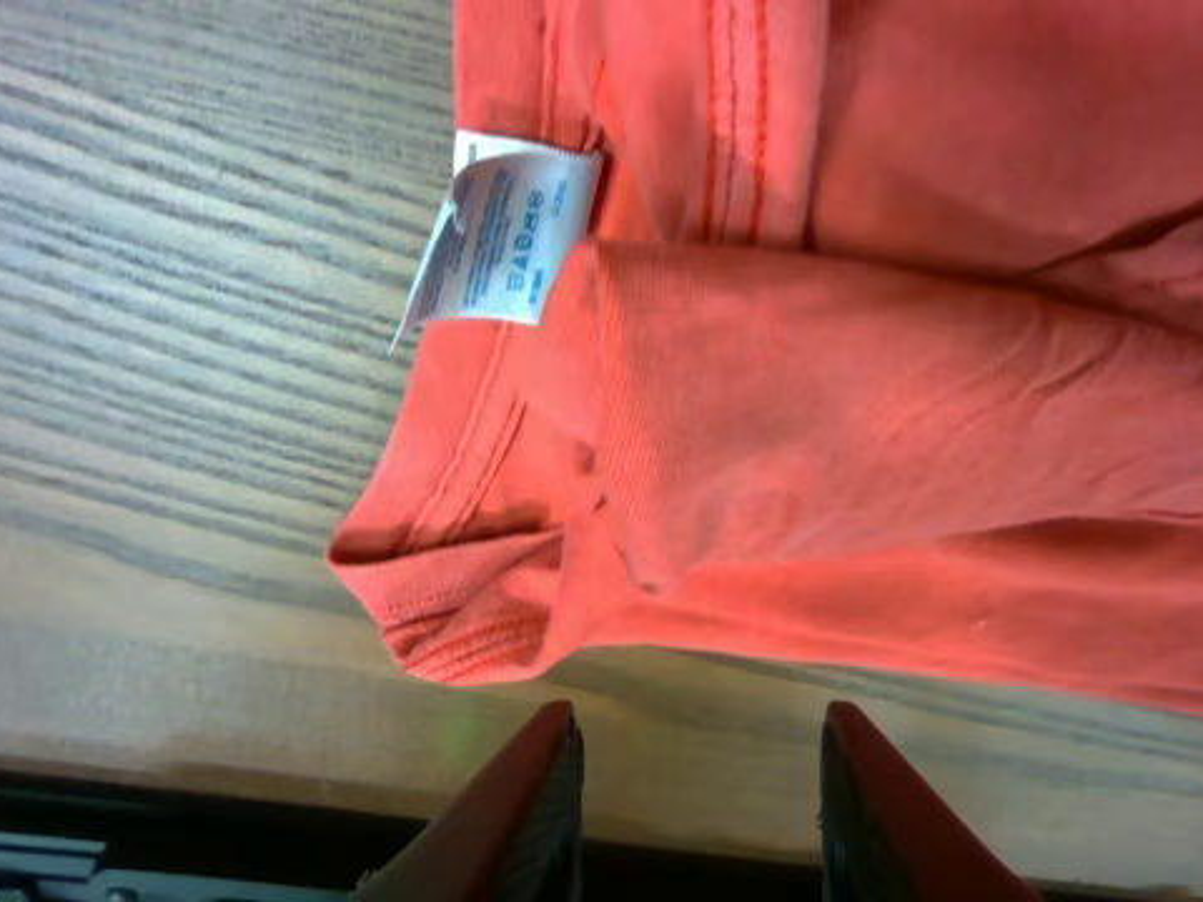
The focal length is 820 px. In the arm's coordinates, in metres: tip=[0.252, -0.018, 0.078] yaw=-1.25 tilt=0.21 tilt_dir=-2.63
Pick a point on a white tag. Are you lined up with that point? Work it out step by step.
White tag: pixel (515, 211)
Spot straight below the gripper: (687, 342)
Gap right in the image ≈ -0.029 m
Gap up in the image ≈ 0.033 m
Image right, in the arm's axes = (cos(yaw), sin(yaw)) = (cos(-1.25), sin(-1.25)) = (0.315, -0.949)
Image up, in the arm's axes = (-sin(yaw), cos(yaw)) = (0.949, 0.315)
Move = gap right × image right + gap up × image up = -0.029 × (0.315, -0.949) + 0.033 × (0.949, 0.315) = (0.022, 0.038) m
New position = tip + move = (0.252, -0.018) + (0.022, 0.038) = (0.274, 0.020) m
Distance to move = √(0.022² + 0.038²) = 0.044 m
Lined up (within 0.02 m)? 0.044 ≥ 0.02, so no
